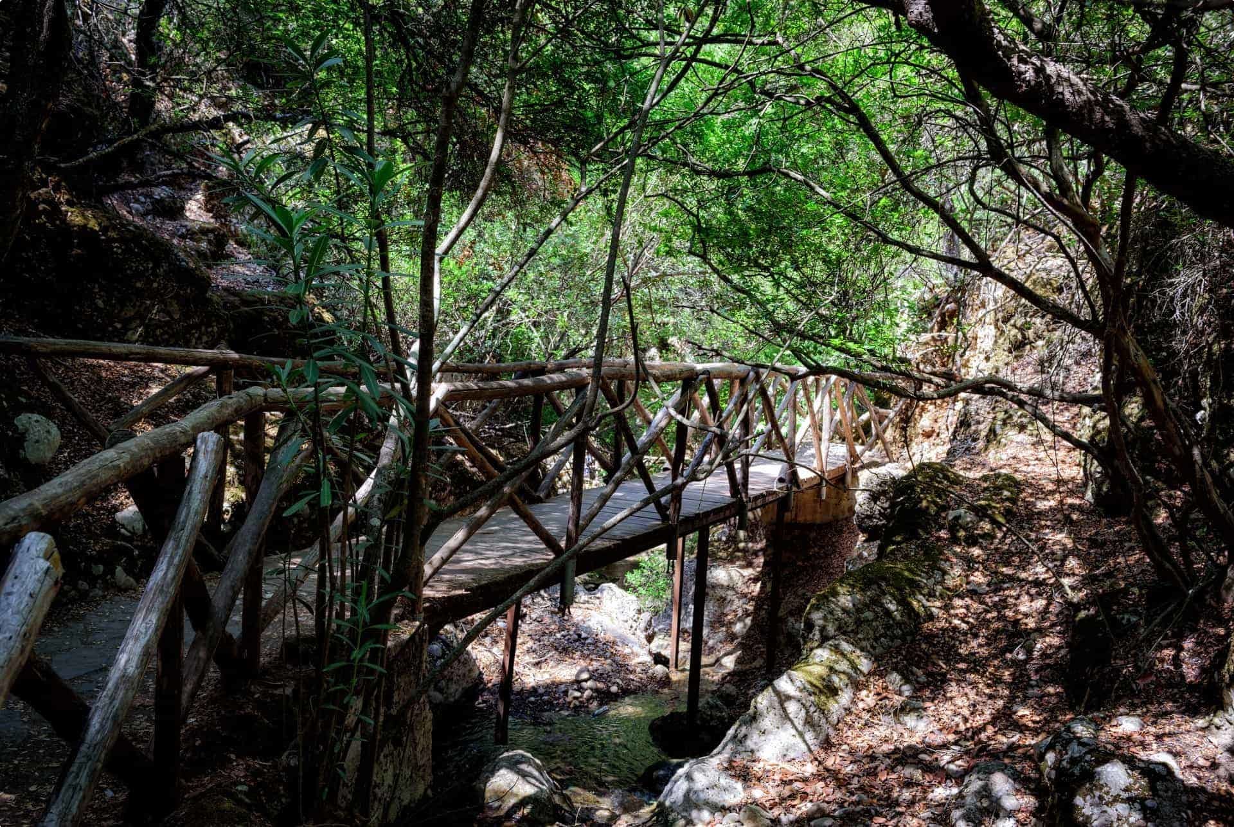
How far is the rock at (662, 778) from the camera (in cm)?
531.2
